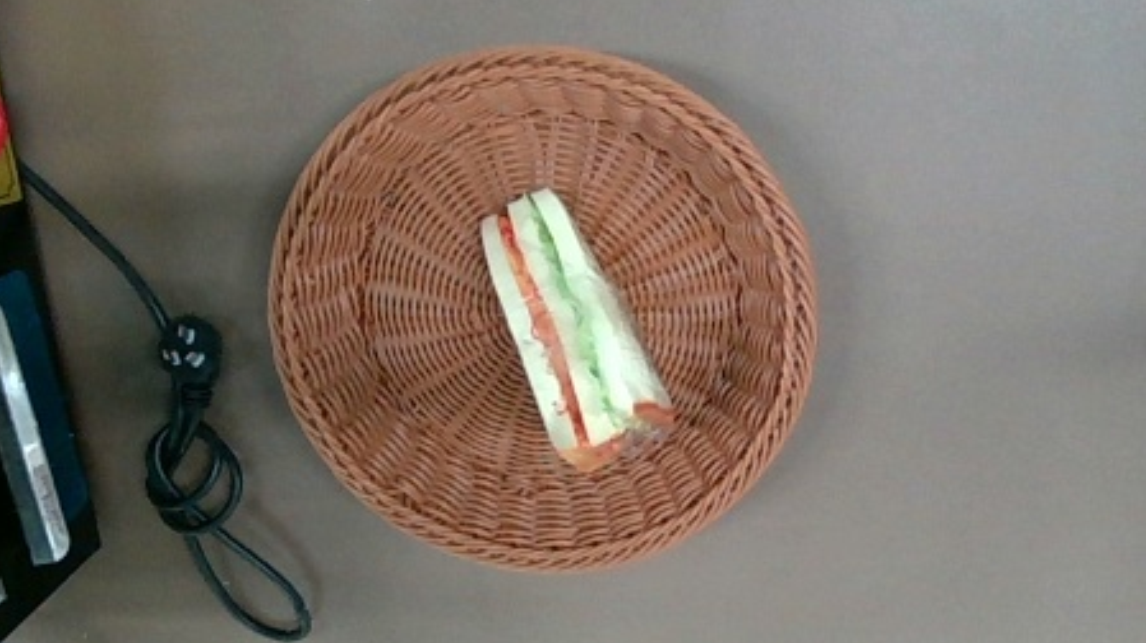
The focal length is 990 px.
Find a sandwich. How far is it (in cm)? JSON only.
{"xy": [575, 330], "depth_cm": 48.5}
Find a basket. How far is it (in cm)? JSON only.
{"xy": [363, 378], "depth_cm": 57.8}
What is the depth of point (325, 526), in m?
0.638
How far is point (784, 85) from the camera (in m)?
0.537
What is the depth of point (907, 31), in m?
0.524
